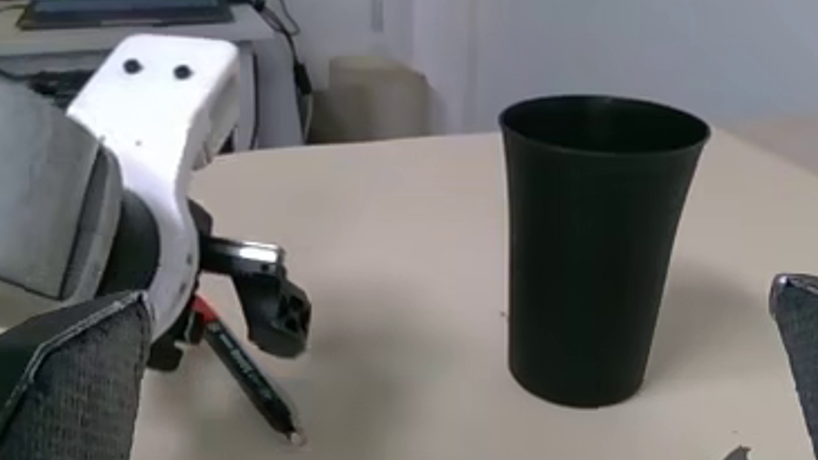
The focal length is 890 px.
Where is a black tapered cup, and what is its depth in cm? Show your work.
Location: (565, 292)
Edges: (605, 97), (605, 405)
Apparent span = 405 - 97 = 308 px
True span ≈ 12.9 cm
Distance from the camera = focal length · true span / apparent span = 890 · 12.9 / 308 = 37.3 cm
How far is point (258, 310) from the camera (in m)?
0.312
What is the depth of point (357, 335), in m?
0.418
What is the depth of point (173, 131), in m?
0.276
